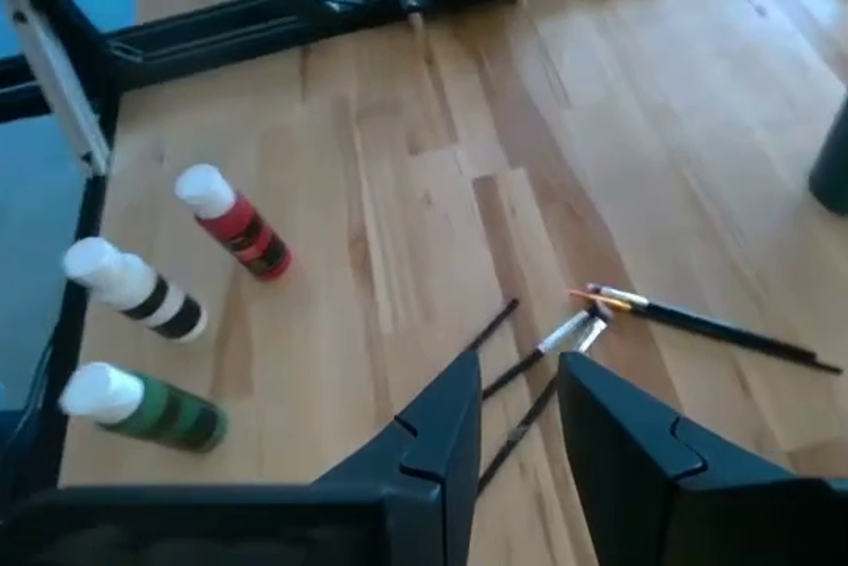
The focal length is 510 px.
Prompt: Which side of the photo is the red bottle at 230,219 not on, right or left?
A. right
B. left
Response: A.

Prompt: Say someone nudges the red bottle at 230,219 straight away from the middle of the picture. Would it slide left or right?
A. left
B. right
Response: A.

